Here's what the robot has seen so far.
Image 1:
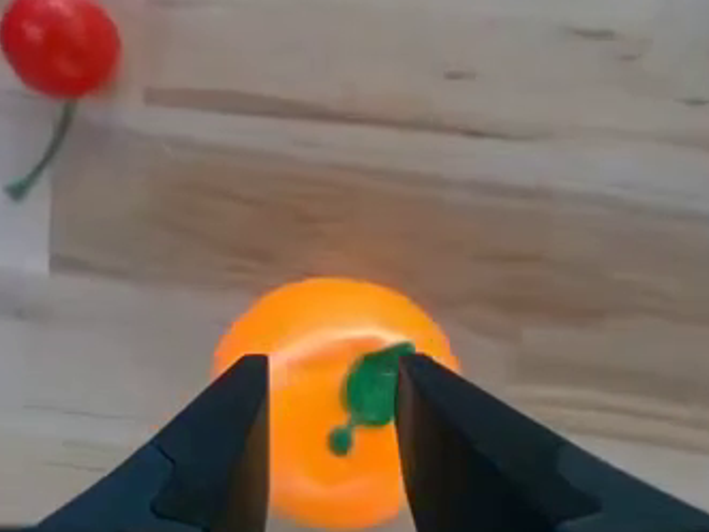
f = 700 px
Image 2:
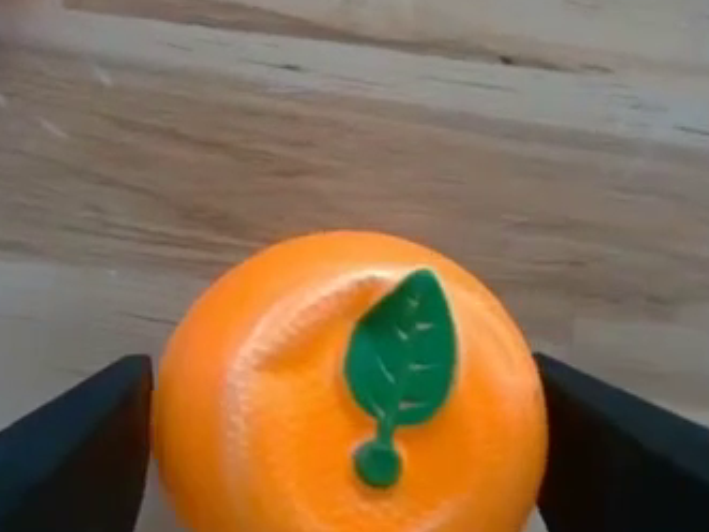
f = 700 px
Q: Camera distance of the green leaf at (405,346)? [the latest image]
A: 8.5 cm
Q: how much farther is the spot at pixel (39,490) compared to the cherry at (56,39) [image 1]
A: 3.9 cm
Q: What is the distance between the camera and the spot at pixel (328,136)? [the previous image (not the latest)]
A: 16.5 cm
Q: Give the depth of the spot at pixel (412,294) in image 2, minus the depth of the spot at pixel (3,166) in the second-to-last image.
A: -7.9 cm
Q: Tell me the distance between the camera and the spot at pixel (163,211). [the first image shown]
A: 16.8 cm
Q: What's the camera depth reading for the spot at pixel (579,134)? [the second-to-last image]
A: 16.6 cm
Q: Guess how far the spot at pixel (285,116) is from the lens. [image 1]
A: 16.4 cm
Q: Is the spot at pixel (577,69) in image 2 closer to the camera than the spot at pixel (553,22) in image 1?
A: yes
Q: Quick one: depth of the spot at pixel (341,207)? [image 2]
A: 12.3 cm
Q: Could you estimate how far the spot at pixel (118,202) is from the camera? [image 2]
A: 11.7 cm
